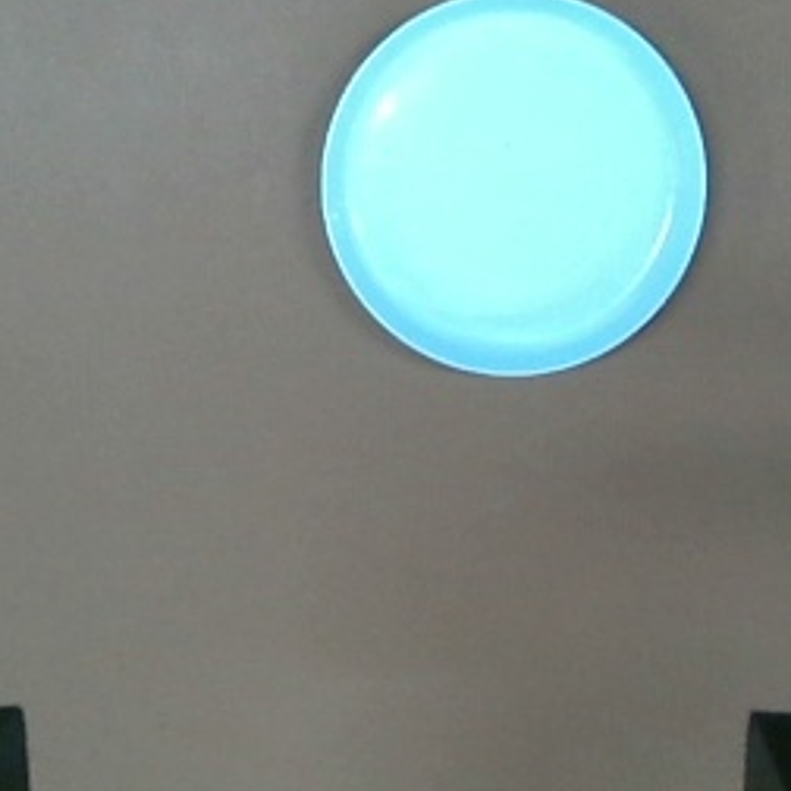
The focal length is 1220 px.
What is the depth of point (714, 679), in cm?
64.1
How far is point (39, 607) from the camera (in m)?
0.640
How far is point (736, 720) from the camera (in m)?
0.644
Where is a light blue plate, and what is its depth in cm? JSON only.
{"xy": [510, 180], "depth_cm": 60.1}
